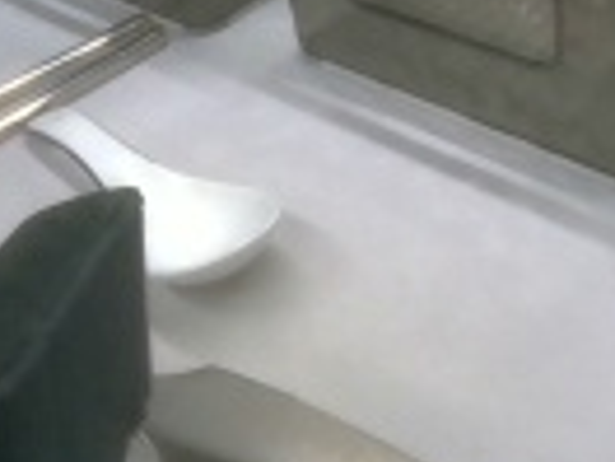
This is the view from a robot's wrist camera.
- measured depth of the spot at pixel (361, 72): 35cm
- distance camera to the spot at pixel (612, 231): 27cm
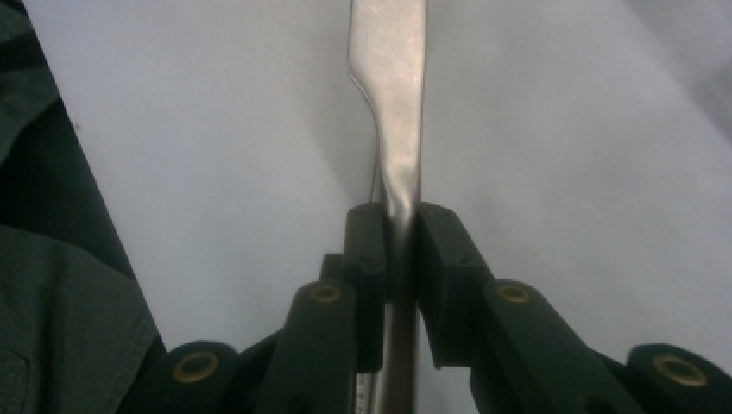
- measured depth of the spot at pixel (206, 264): 15cm
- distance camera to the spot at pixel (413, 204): 9cm
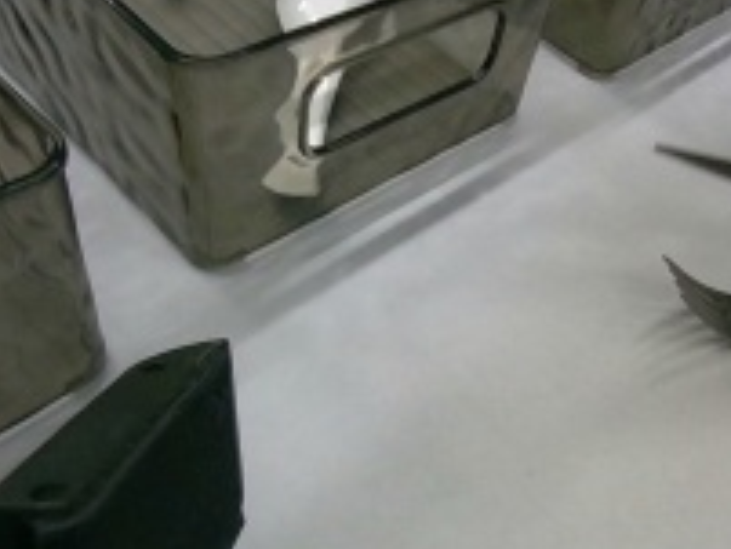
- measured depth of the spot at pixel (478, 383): 23cm
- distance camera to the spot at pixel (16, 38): 27cm
